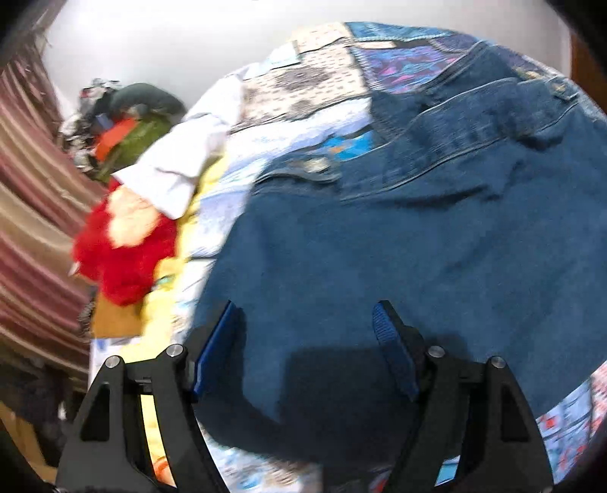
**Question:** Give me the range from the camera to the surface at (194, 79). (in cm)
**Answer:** 100.8

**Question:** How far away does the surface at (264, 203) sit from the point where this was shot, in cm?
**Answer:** 16.2

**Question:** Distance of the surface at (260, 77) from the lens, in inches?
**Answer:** 15.4

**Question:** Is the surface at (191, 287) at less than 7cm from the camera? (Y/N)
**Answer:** N

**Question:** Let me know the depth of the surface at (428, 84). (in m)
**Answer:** 0.159

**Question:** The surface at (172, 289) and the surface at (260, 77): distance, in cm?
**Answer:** 44.2

